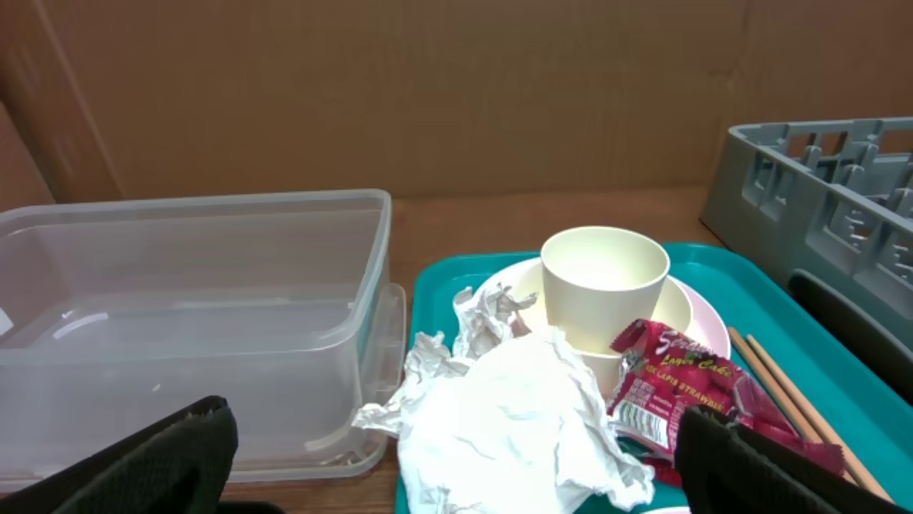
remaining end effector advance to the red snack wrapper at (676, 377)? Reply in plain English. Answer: For the fingertips to be even with the red snack wrapper at (676, 377), the arm must advance 13.2 cm.
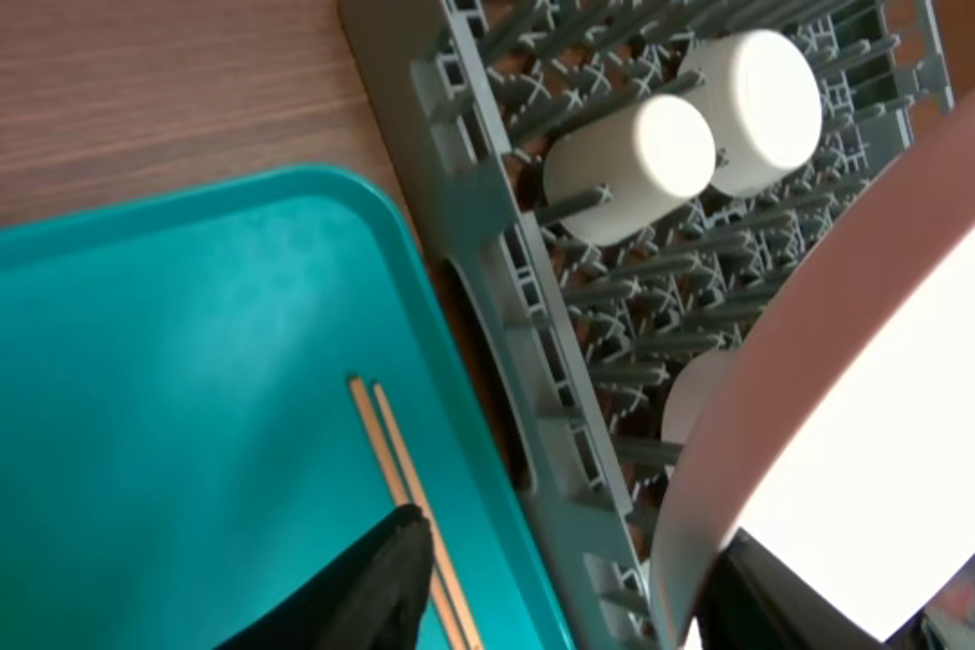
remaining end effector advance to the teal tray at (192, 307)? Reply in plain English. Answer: For the fingertips to be even with the teal tray at (192, 307), the arm must advance 18.8 cm.
